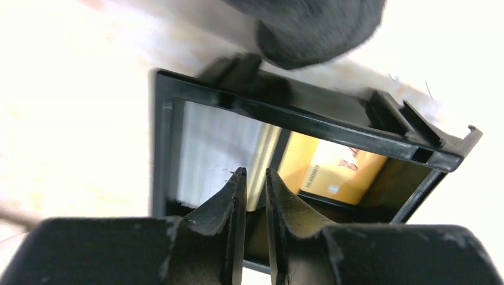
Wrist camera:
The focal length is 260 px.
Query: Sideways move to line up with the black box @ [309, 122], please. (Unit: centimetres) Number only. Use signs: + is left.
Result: -2
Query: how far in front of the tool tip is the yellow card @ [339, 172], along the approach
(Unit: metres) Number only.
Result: 0.04
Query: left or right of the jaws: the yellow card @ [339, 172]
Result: right
